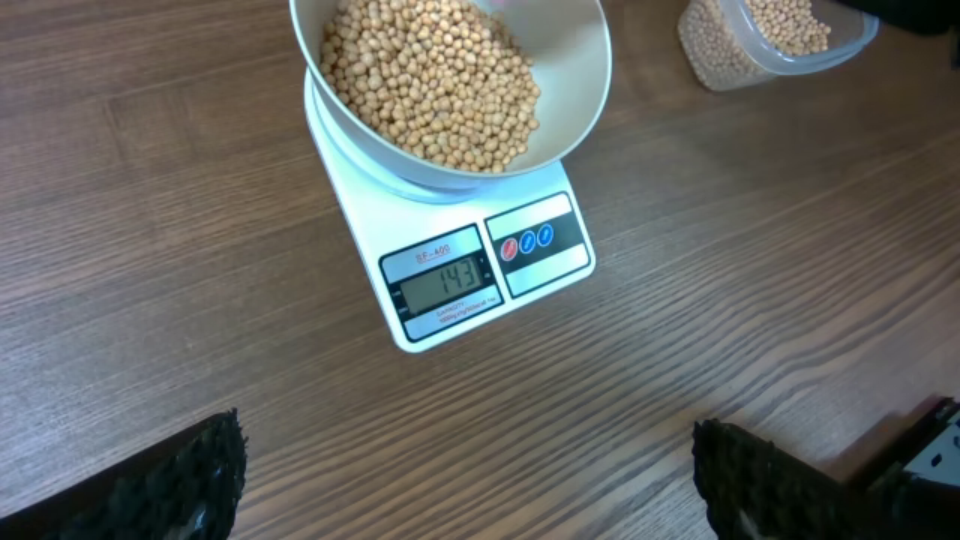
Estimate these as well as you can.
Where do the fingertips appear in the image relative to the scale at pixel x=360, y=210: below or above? In the image, the fingertips are below the scale at pixel x=360, y=210.
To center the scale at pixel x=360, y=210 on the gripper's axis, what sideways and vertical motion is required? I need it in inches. Move 2.8 in to the left and 0.9 in down.
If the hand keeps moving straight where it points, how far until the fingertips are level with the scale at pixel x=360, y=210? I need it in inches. Still 8.0 in.
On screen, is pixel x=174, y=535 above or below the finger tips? Pixel x=174, y=535 appears below the finger tips in the photo.
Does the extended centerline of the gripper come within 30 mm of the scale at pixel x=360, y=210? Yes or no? No
